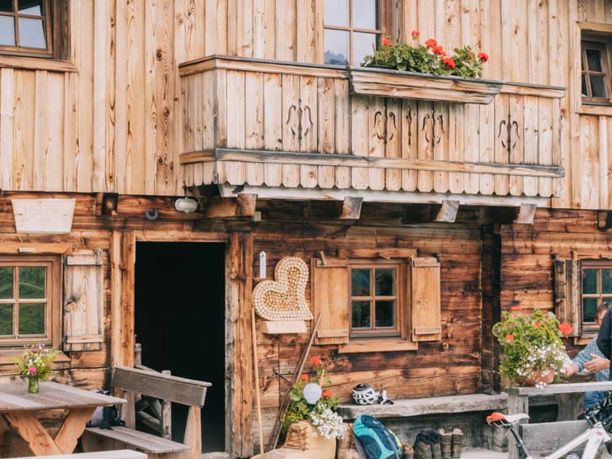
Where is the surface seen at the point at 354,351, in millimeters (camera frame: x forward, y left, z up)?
(13114, -520, -1296)

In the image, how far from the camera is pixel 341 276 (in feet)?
42.9

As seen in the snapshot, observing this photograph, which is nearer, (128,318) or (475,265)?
(128,318)

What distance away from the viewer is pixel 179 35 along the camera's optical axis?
12060mm

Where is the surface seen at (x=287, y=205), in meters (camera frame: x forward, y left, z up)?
(12.64, 0.20, 0.25)

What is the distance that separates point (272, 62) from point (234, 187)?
1.27 m

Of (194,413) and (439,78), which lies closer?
(194,413)

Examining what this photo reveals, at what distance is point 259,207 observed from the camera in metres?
12.5

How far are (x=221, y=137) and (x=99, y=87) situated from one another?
132cm

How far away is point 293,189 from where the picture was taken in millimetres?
11697

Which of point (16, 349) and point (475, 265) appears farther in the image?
point (475, 265)

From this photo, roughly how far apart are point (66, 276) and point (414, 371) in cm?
418

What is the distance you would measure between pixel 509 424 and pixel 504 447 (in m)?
5.29

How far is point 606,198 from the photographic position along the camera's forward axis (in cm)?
1459

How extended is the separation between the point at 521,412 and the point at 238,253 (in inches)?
161

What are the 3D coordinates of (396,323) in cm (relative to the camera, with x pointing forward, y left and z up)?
(1356, -99, -103)

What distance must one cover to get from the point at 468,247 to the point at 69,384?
4939 mm

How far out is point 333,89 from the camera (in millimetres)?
11904

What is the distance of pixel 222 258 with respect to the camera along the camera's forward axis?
44.3ft

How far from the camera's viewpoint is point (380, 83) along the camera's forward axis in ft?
39.3

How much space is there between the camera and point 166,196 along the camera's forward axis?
39.2 feet
